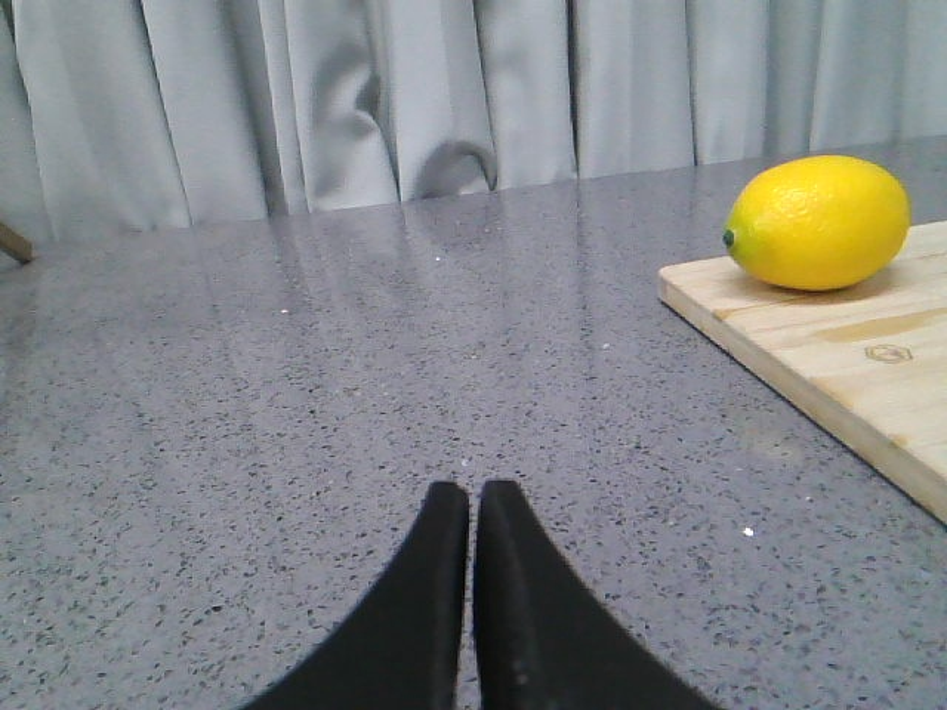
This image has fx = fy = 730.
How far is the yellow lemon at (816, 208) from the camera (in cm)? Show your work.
True size: about 6.3 cm
Opposite edges: (816, 156), (816, 289)
Size in pixels = 289 - 156 = 133 px
Depth = focal length * true size / size in pixels = 730 * 6.3 / 133 = 34.6 cm
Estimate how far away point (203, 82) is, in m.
0.66
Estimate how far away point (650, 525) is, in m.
0.23
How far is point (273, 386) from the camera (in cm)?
36.2
